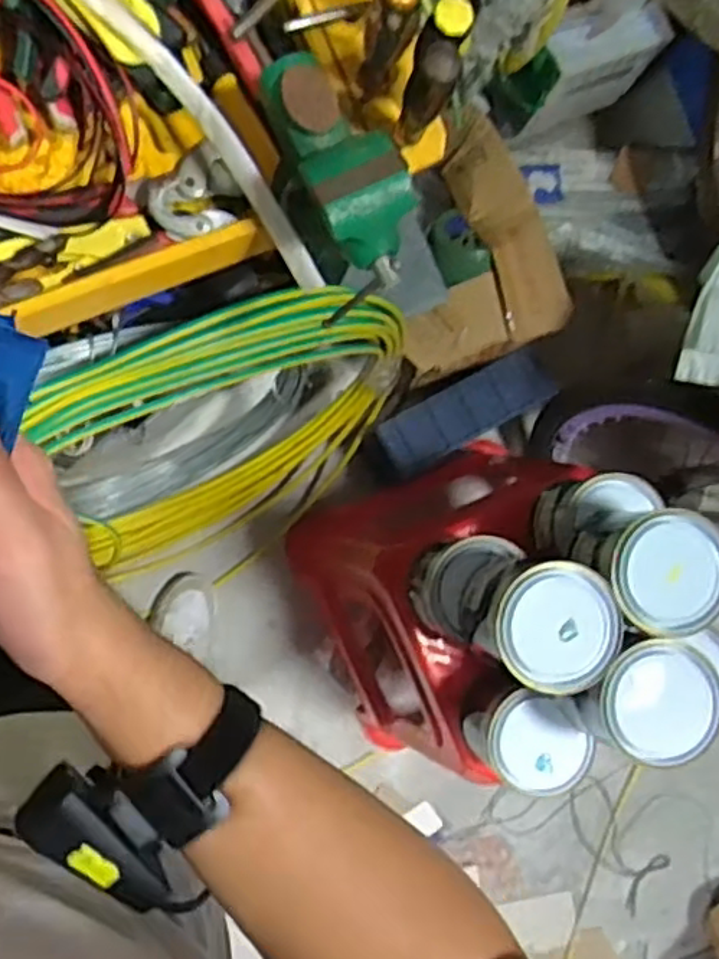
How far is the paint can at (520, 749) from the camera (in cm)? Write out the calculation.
Edges: (466, 740), (595, 740)
Real size ≈ 13.0 cm
Size in the image = 595 - 466 = 129 px
Focal length ≈ 810 px
Distance = focal length · real size / size in the image = 810 · 13.0 / 129 = 81.6 cm
